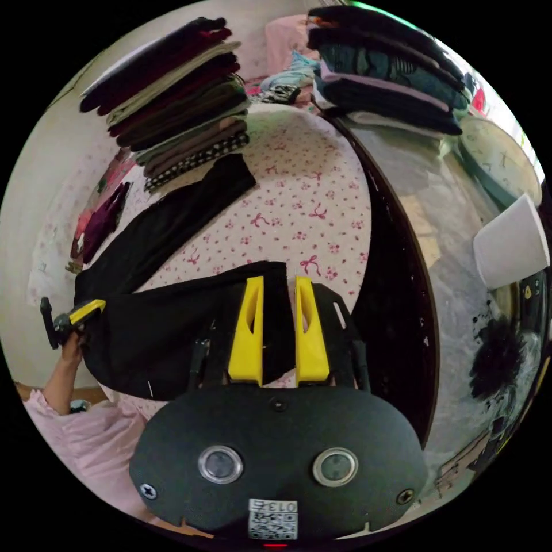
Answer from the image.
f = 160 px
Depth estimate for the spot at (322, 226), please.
260 millimetres
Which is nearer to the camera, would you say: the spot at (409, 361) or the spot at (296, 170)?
the spot at (409, 361)
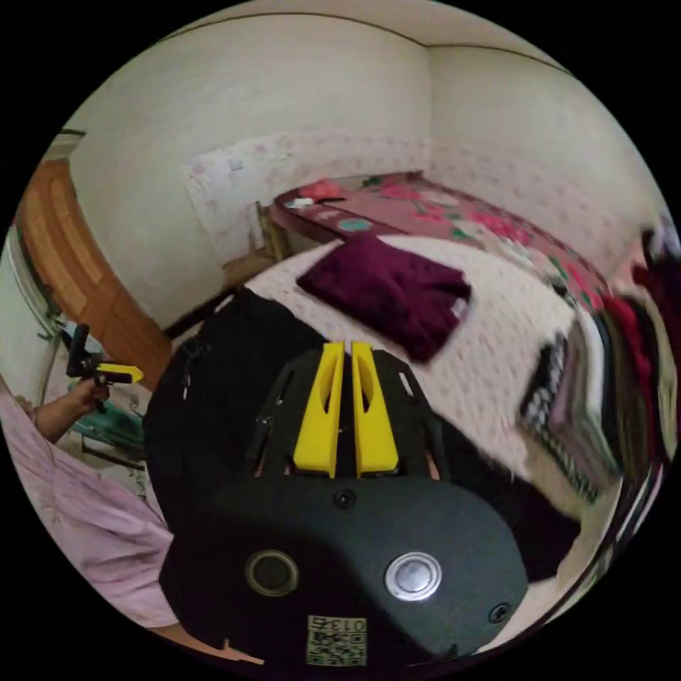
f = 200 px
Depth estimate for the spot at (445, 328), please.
345 millimetres
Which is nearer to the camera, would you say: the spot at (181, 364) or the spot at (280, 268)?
the spot at (181, 364)
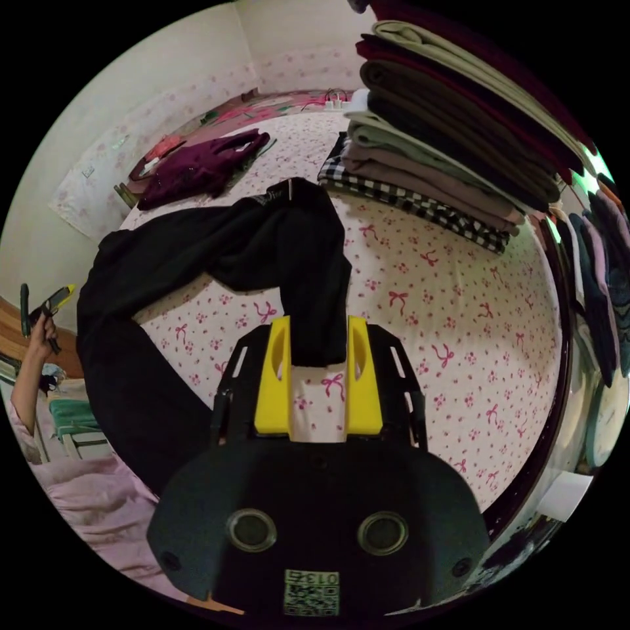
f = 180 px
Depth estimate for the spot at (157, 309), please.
277 millimetres
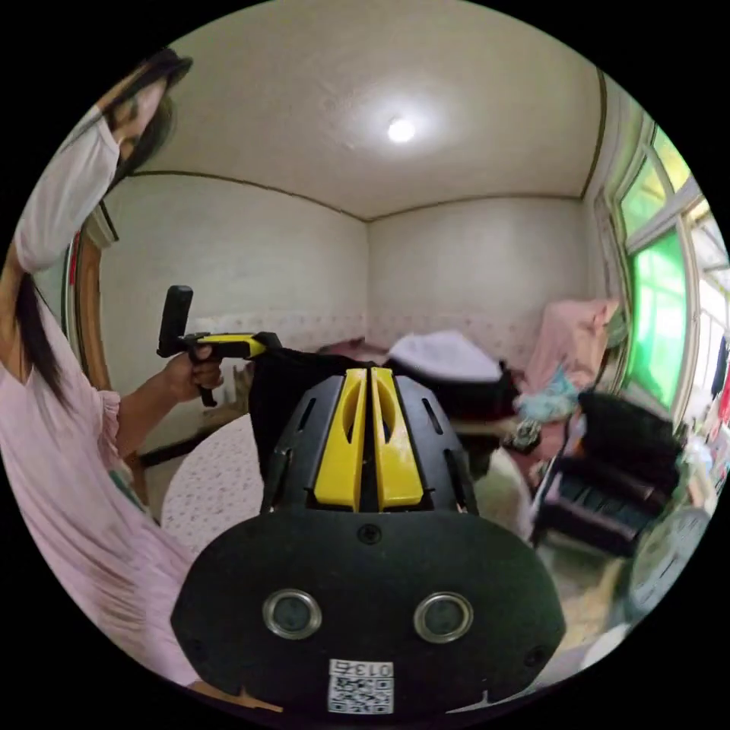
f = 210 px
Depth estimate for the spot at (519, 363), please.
2370 millimetres
